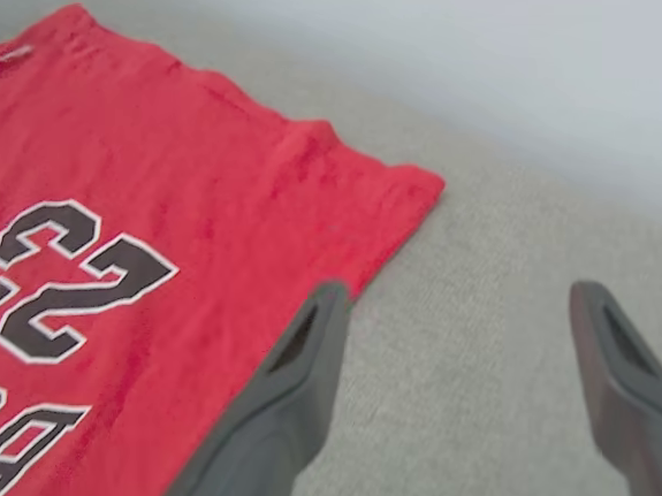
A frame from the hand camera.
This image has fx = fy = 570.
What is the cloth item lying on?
A plain greyish surface.
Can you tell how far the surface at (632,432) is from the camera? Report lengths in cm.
7.1
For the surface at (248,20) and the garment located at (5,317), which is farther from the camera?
surface at (248,20)
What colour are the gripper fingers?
The gripper fingers are dark grey.
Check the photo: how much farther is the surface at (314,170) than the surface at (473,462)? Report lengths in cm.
12.4
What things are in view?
A red garment with dark lettering, a greyish surface and two gripper fingers are in view.
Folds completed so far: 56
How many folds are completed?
56 folds.
